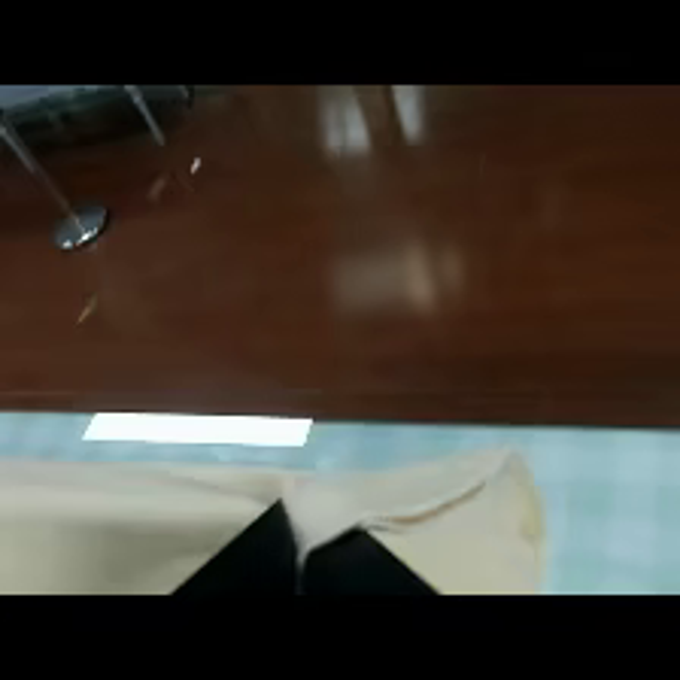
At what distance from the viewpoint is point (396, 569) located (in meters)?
0.14

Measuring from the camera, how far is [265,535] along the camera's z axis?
0.526 ft
